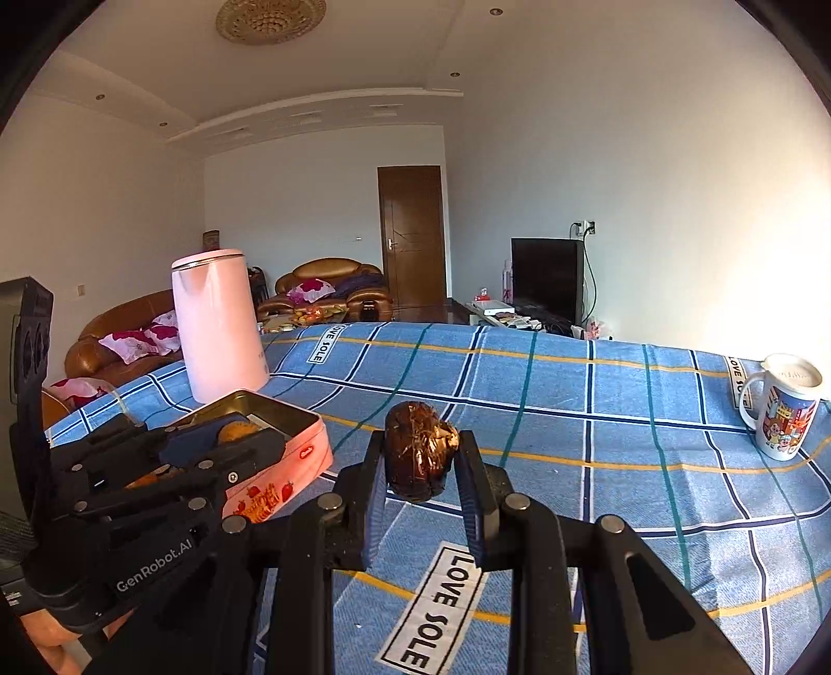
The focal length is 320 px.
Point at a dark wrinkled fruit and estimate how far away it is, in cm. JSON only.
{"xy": [419, 444], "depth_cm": 10.3}
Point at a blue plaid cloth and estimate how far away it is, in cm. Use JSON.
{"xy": [639, 432], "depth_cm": 27.3}
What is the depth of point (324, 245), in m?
4.04
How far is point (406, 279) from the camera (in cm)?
451.1
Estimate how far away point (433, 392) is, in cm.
38.6
